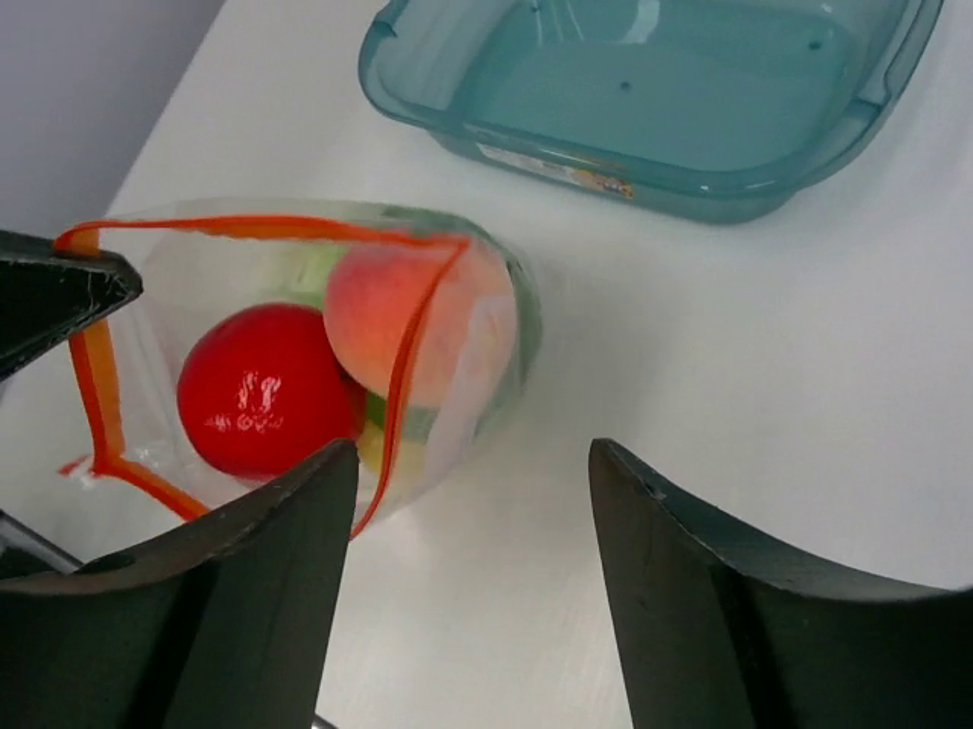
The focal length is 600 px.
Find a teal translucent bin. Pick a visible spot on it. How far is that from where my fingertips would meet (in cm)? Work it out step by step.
Where the fingertips would meet: pixel (471, 450), depth ≈ 14.9 cm
Teal translucent bin: pixel (701, 110), depth ≈ 43.4 cm
Ahead = object depth − fingertip depth = 43.4 − 14.9 = 28.5 cm
Right of the fingertips ≈ 16.2 cm
Down from the fingertips ≈ -21.1 cm
Distance = √(ahead² + right² + down²) = √(28.5² + 16.2² + (-21.1)²) = 39.0 cm
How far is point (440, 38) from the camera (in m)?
0.498
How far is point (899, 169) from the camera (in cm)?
37.2
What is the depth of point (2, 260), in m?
0.173
